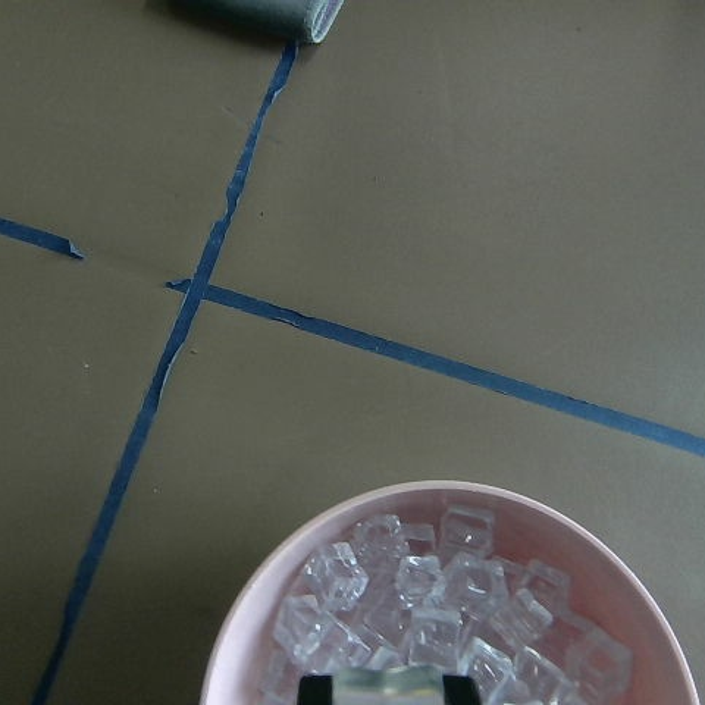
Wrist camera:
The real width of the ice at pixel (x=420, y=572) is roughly 2.0 cm.
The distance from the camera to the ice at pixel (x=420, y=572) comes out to 32.0 cm.
